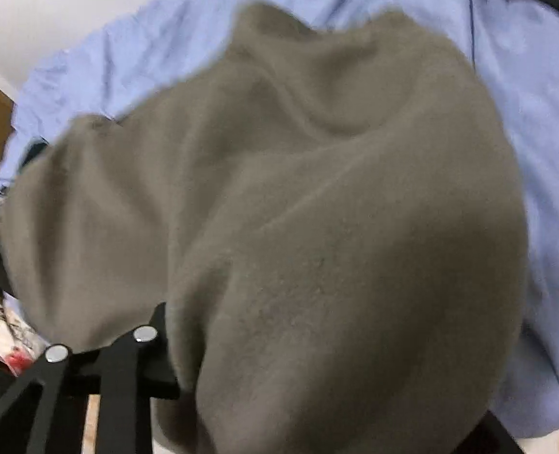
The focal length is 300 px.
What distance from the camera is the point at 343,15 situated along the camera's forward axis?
0.909ft

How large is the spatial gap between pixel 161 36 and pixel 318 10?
33.6cm

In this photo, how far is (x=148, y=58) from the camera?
0.44 metres

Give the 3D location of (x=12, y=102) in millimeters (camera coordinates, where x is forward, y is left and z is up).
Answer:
(1230, 1744, 804)

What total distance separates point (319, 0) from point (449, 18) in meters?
0.17

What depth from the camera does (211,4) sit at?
416 mm

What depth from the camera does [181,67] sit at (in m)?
0.37

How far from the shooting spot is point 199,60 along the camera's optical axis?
0.36 metres

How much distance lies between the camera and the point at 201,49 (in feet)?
1.20

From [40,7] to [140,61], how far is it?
1.07m

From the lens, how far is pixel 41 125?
680 millimetres

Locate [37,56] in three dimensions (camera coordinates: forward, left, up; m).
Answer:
(0.991, 1.272, 0.907)

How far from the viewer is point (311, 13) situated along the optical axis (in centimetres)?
29.4

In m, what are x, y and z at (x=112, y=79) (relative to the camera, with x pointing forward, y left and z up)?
(0.461, 0.320, 0.287)

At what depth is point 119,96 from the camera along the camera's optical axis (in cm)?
42.4

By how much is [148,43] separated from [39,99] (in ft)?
2.09
